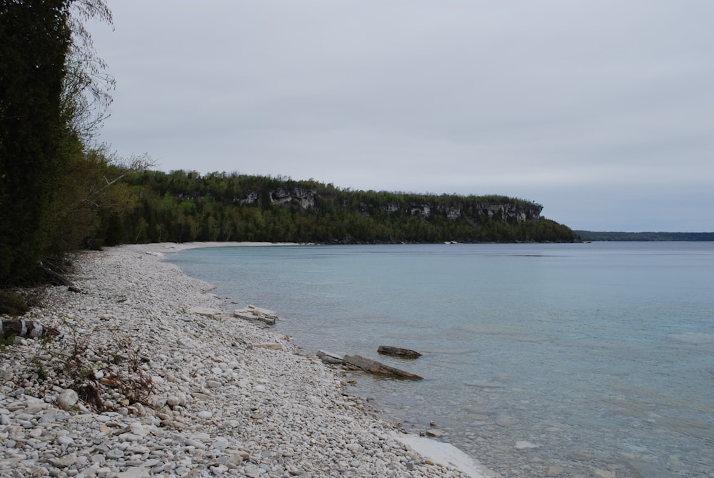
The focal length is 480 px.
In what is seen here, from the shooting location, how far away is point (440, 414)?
32.1 ft

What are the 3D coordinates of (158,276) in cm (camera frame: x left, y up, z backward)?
(1202, -229, -2917)

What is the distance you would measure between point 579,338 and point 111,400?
16995 millimetres

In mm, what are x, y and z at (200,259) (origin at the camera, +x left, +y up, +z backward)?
(21640, -2760, -66625)

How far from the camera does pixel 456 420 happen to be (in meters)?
9.50

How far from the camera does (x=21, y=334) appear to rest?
8.35m

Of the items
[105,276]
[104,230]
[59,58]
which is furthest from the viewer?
[104,230]

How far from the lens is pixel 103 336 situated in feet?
30.6

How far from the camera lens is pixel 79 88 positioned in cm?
1622

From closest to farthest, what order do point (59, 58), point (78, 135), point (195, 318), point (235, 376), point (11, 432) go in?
1. point (11, 432)
2. point (235, 376)
3. point (59, 58)
4. point (195, 318)
5. point (78, 135)

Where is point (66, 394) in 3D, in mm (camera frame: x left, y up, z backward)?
(3882, -2067, -6438)

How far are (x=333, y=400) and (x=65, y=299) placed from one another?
8.75 meters

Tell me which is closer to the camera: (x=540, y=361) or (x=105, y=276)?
(x=540, y=361)

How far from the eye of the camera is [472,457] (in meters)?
7.85

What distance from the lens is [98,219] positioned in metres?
31.0

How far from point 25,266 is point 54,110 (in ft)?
14.1

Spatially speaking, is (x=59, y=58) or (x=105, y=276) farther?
(x=105, y=276)

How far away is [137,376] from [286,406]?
2.50 m

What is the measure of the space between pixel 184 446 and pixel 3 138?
9.17 meters

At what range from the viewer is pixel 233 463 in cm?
543

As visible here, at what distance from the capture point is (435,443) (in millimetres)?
8250

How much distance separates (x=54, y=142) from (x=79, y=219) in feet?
36.7

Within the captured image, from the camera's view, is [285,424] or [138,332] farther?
[138,332]
